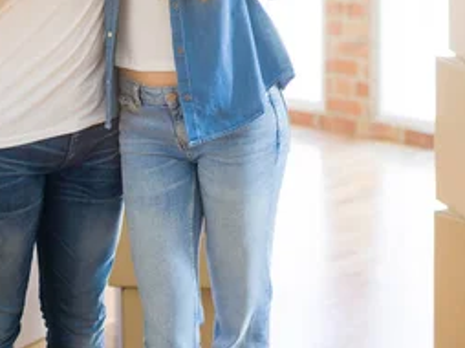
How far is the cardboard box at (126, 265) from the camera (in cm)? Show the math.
Edges: (109, 276), (209, 276)
True size ≈ 23.3 cm
Apparent size = 209 - 109 = 100 px
Focal length ≈ 1300 px
Depth = focal length × true size / apparent size = 1300 × 23.3 / 100 = 302.9 cm
